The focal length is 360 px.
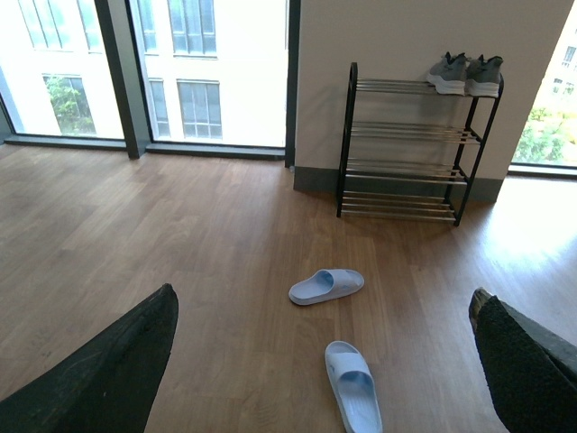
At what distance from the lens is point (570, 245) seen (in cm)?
114.9

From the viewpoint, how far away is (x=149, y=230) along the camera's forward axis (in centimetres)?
122.6

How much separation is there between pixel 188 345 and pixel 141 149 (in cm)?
132.5

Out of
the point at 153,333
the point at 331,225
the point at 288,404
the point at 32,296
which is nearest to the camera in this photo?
the point at 153,333

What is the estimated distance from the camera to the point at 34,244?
1160 mm

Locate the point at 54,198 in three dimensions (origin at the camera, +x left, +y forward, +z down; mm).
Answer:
(938, 1433, -91)

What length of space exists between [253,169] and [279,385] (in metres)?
1.093

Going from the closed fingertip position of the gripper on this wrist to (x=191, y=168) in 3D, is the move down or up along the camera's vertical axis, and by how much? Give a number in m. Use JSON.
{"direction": "up", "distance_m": 0.266}

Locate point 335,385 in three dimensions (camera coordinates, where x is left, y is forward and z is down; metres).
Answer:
(-0.091, 0.686, 0.315)

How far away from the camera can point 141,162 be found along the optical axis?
5.693 feet

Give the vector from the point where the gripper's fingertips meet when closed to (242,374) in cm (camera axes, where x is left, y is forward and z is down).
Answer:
(10.4, 65.5, 30.3)

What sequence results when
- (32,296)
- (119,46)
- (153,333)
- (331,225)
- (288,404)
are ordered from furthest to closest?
(119,46) → (331,225) → (32,296) → (288,404) → (153,333)

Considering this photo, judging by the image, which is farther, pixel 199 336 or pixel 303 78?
pixel 303 78

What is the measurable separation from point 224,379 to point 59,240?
0.797 meters

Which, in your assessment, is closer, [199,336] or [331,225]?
[199,336]

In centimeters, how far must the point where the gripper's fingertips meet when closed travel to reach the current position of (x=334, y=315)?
83.5

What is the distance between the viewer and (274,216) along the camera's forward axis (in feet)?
4.238

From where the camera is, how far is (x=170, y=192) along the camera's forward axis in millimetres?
1467

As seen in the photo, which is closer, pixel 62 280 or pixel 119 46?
pixel 62 280

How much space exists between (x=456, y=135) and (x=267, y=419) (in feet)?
3.868

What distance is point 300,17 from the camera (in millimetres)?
1188

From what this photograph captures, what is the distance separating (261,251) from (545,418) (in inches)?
41.52

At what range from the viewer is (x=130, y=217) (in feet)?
4.254

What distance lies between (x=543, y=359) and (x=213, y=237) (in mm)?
1151

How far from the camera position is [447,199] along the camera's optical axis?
1.412 m

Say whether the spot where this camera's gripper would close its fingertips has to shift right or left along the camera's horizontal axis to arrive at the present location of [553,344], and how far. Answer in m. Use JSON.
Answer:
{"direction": "right", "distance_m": 0.047}

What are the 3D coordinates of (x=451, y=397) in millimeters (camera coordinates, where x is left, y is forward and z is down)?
(-331, 724, 358)
